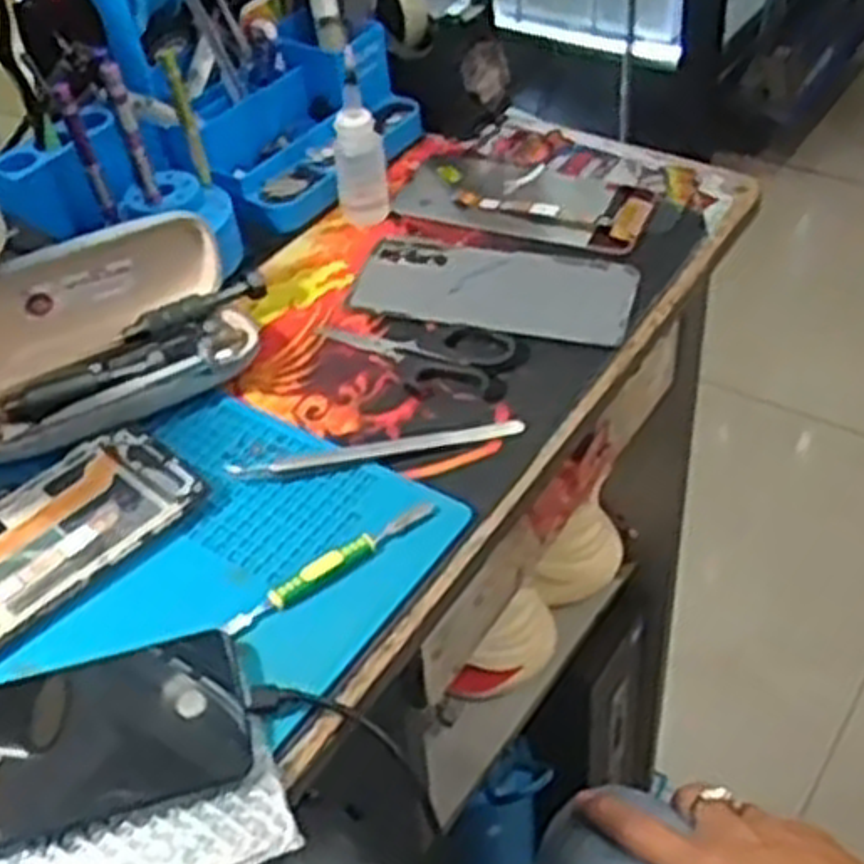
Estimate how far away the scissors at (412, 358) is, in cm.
63.8
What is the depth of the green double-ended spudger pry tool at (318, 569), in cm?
53.5
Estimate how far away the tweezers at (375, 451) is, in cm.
58.3
